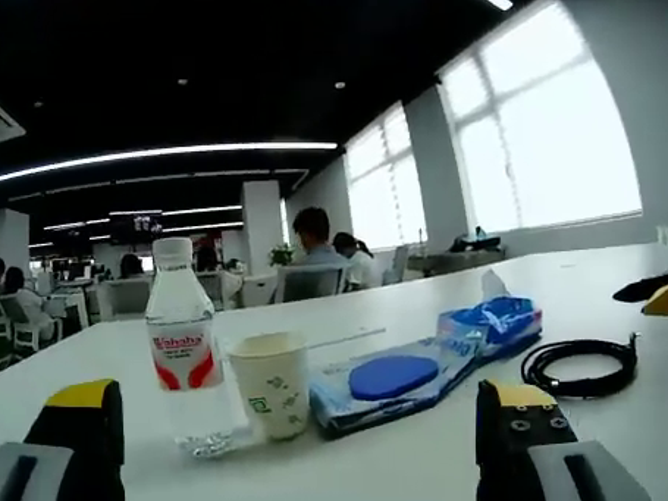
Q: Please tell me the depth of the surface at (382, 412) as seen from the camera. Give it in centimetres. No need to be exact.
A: Approximately 25 centimetres.
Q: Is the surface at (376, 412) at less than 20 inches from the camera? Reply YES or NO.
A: YES.
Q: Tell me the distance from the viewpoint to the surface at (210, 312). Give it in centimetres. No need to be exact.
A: Approximately 22 centimetres.
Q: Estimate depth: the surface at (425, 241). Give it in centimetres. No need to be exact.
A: Approximately 361 centimetres.
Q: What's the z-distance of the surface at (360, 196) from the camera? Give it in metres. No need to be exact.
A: Approximately 5.03 metres.
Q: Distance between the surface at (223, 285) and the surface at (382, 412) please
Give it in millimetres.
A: Approximately 3172 millimetres.
